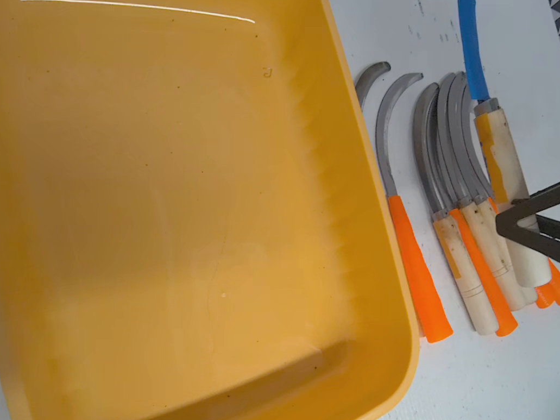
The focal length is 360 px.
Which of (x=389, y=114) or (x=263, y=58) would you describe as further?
(x=389, y=114)

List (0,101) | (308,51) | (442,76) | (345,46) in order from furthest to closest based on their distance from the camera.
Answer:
1. (442,76)
2. (345,46)
3. (308,51)
4. (0,101)

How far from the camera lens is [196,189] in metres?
0.293

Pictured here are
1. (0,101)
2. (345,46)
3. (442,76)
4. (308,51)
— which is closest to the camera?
(0,101)

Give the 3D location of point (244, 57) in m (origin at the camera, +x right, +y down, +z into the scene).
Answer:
(-0.029, -0.121, 0.333)

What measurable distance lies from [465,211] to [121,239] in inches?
13.97

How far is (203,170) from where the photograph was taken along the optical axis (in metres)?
0.299

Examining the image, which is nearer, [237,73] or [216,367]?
[216,367]

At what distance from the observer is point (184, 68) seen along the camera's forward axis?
1.024ft

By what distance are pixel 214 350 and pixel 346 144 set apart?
0.184 m

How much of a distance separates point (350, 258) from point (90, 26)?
26.2 centimetres

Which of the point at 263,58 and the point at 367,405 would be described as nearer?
the point at 367,405

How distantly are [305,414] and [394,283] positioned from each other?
0.382ft

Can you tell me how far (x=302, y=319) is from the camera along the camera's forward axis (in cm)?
29.9

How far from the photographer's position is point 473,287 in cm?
37.6

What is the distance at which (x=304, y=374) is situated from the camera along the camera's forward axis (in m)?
0.283

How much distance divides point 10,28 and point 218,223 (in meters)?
0.184

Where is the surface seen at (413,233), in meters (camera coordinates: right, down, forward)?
(0.133, 0.023, 0.359)

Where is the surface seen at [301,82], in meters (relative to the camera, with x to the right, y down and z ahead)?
(0.020, -0.101, 0.329)

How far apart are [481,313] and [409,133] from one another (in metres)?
0.197

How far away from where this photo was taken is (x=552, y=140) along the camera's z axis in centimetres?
52.9

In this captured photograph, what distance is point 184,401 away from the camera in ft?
0.824

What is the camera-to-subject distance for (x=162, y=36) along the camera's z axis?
1.017ft
